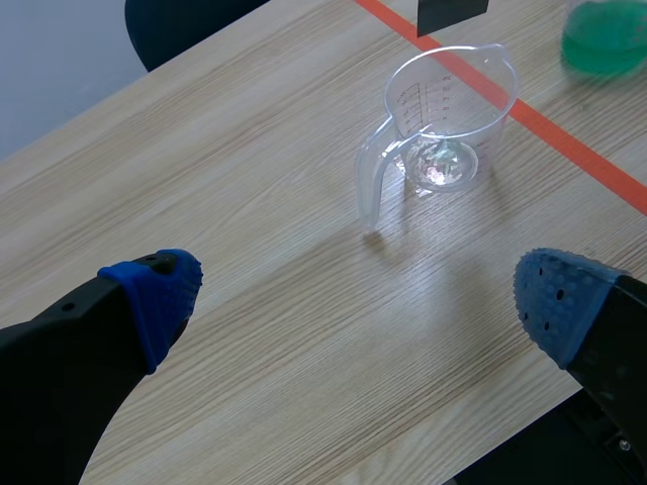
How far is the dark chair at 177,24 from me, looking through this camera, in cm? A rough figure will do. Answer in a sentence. The dark chair at 177,24 is at a depth of 55 centimetres.
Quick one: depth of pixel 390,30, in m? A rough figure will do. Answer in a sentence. Pixel 390,30 lies at roughly 0.46 metres from the camera.
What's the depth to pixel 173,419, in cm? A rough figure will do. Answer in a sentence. The camera sees pixel 173,419 at a depth of 31 centimetres.
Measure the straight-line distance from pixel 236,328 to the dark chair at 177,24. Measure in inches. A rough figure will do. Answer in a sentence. Measured point to point, pixel 236,328 and the dark chair at 177,24 are 18 inches apart.
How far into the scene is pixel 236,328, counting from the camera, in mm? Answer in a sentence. The camera sees pixel 236,328 at a depth of 329 millimetres.
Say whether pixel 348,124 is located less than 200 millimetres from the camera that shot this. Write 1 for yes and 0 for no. 0
